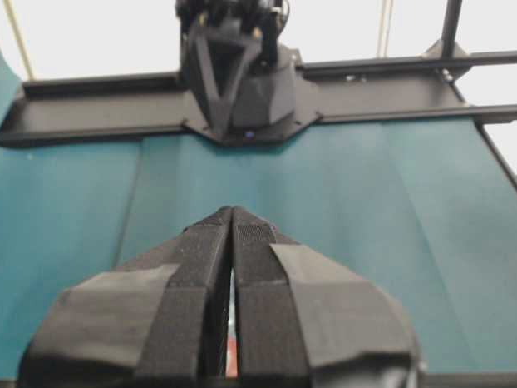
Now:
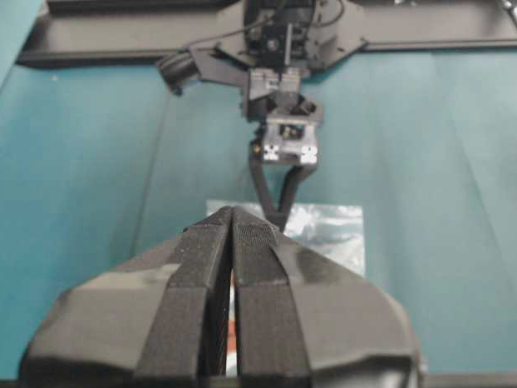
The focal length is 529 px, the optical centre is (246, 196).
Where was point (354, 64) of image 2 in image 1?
[310, 136]
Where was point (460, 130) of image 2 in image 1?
[409, 191]
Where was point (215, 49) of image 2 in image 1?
[182, 126]
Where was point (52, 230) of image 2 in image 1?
[25, 300]
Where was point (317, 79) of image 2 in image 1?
[277, 150]
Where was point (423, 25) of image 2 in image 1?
[373, 99]
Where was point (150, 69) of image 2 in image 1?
[122, 146]
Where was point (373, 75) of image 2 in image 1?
[329, 145]
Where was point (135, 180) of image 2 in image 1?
[106, 249]
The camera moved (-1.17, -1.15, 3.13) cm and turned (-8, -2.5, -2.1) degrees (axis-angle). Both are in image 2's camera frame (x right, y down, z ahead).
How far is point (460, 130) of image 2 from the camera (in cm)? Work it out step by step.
In image 1: (409, 191)
Lens distortion: small
Corrected for the turn = (409, 191) rotated by (8, 2.5, 2.1) degrees = (438, 123)
Shift in x = 438 - 460 = -22 px
Pixels from centre = 438 - 246 = 192 px
Depth = (focal length * move right - pixels from centre * move ahead) / shift = (529 * (-1.17) - 192 * 3.13) / (-22) = (-618.93 - 600.96) / (-22) = -1219.89 / (-22) = 55.4 cm
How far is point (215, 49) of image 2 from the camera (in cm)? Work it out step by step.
In image 1: (182, 126)
Lens distortion: small
Corrected for the turn = (182, 126) rotated by (8, 2.5, 2.1) degrees = (208, 47)
Shift in x = 208 - 215 = -7 px, too small to triangulate
Depth ≈ 68.6 cm
